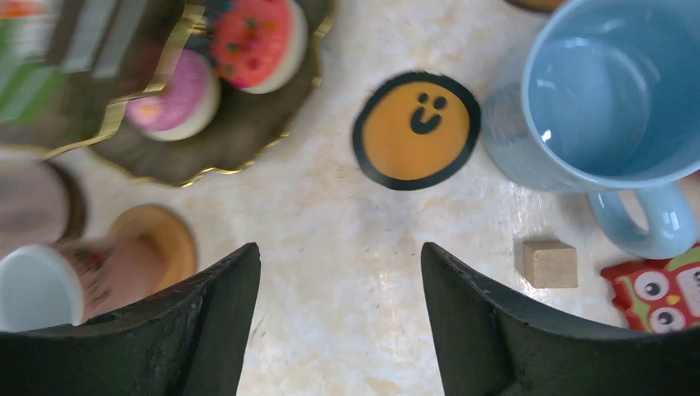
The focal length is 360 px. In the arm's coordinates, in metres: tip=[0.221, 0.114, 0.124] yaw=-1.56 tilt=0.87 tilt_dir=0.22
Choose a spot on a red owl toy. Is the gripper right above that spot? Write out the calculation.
Red owl toy: pixel (655, 284)
Where the gripper would land: (381, 224)
Offset right in the image ≈ 0.169 m
Offset up in the image ≈ -0.031 m
Image right, in the arm's axes = (cos(yaw), sin(yaw)) = (cos(-1.56), sin(-1.56)) = (0.011, -1.000)
Image up, in the arm's axes = (-sin(yaw), cos(yaw)) = (1.000, 0.011)
Move = offset right × image right + offset up × image up = 0.169 × (0.011, -1.000) + (-0.031) × (1.000, 0.011) = (-0.029, -0.169) m
New position = tip + move = (0.221, 0.114) + (-0.029, -0.169) = (0.192, -0.055) m
Length of the move = √((-0.029)² + (-0.169)²) = 0.171 m
Lined up (within 0.02 m)? 0.171 ≥ 0.02, so no
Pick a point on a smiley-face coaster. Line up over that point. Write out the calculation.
Smiley-face coaster: pixel (418, 119)
Where the gripper would land: (381, 224)
Offset right in the image ≈ 0.027 m
Offset up in the image ≈ 0.076 m
Image right, in the arm's axes = (cos(yaw), sin(yaw)) = (cos(-1.56), sin(-1.56)) = (0.011, -1.000)
Image up, in the arm's axes = (-sin(yaw), cos(yaw)) = (1.000, 0.011)
Move = offset right × image right + offset up × image up = 0.027 × (0.011, -1.000) + 0.076 × (1.000, 0.011) = (0.076, -0.026) m
New position = tip + move = (0.221, 0.114) + (0.076, -0.026) = (0.297, 0.088) m
Length of the move = √(0.076² + (-0.026)²) = 0.080 m
Lined up already (within 0.02 m)? 0.080 ≥ 0.02, so no
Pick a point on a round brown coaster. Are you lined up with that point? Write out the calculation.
Round brown coaster: pixel (147, 222)
Where the gripper would land: (381, 224)
Offset right in the image ≈ -0.198 m
Offset up in the image ≈ -0.003 m
Image right, in the arm's axes = (cos(yaw), sin(yaw)) = (cos(-1.56), sin(-1.56)) = (0.011, -1.000)
Image up, in the arm's axes = (-sin(yaw), cos(yaw)) = (1.000, 0.011)
Move = offset right × image right + offset up × image up = -0.198 × (0.011, -1.000) + (-0.003) × (1.000, 0.011) = (-0.005, 0.198) m
New position = tip + move = (0.221, 0.114) + (-0.005, 0.198) = (0.216, 0.312) m
Length of the move = √((-0.005)² + 0.198²) = 0.198 m
Lined up (within 0.02 m)? 0.198 ≥ 0.02, so no
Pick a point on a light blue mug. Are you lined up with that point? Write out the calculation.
Light blue mug: pixel (591, 106)
Where the gripper would land: (381, 224)
Offset right in the image ≈ 0.136 m
Offset up in the image ≈ 0.080 m
Image right, in the arm's axes = (cos(yaw), sin(yaw)) = (cos(-1.56), sin(-1.56)) = (0.011, -1.000)
Image up, in the arm's axes = (-sin(yaw), cos(yaw)) = (1.000, 0.011)
Move = offset right × image right + offset up × image up = 0.136 × (0.011, -1.000) + 0.080 × (1.000, 0.011) = (0.081, -0.135) m
New position = tip + move = (0.221, 0.114) + (0.081, -0.135) = (0.302, -0.021) m
Length of the move = √(0.081² + (-0.135)²) = 0.157 m
Lined up (within 0.02 m)? 0.157 ≥ 0.02, so no
